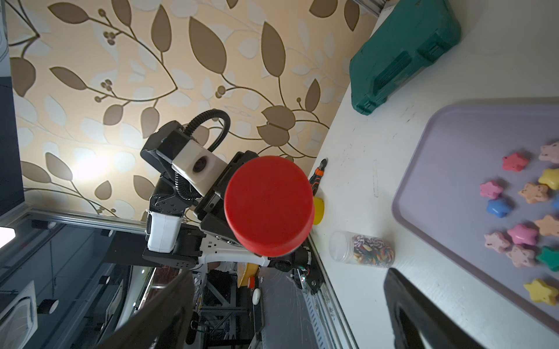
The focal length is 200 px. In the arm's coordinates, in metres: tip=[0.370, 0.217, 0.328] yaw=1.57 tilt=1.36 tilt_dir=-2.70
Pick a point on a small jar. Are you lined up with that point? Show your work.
Small jar: at (354, 249)
Where the gripper would land if lowered straight down: (548, 304)
Offset right in the picture ≈ -0.174 m
Offset up in the picture ≈ 0.084 m
Picture right, in the arm's axes = (cos(yaw), sin(yaw)) = (cos(1.57), sin(1.57)) = (0.001, 1.000)
Picture up, in the arm's axes = (-sin(yaw), cos(yaw)) = (-1.000, 0.001)
Move = offset right · picture right + offset up · picture up = -0.174 · (0.001, 1.000) + 0.084 · (-1.000, 0.001) = (-0.084, -0.174) m
New position = tip + move = (0.370, 0.217) + (-0.084, -0.174) = (0.286, 0.043) m
Distance to move = √((-0.084)² + (-0.174)²) = 0.193 m
Lined up (within 0.02 m)? 0.193 ≥ 0.02, so no
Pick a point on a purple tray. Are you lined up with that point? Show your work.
Purple tray: at (470, 135)
Where the gripper would land if lowered straight down: (548, 304)
Offset right in the picture ≈ 0.028 m (measured in the arm's xy plane; from this camera angle, the point appears left of the landing spot)
Offset up in the picture ≈ 0.212 m
Picture right, in the arm's axes = (cos(yaw), sin(yaw)) = (cos(1.57), sin(1.57)) = (0.001, 1.000)
Picture up, in the arm's axes = (-sin(yaw), cos(yaw)) = (-1.000, 0.001)
Move = offset right · picture right + offset up · picture up = 0.028 · (0.001, 1.000) + 0.212 · (-1.000, 0.001) = (-0.212, 0.028) m
New position = tip + move = (0.370, 0.217) + (-0.212, 0.028) = (0.158, 0.245) m
Distance to move = √((-0.212)² + 0.028²) = 0.214 m
Lined up (within 0.02 m)? 0.214 ≥ 0.02, so no
